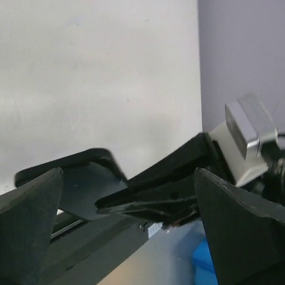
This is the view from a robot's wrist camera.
**Can you tell me the distance from the gripper's fingers to the phone at (82, 187) (centimetres)? A rough figure will do. Leave out the unit.**
6

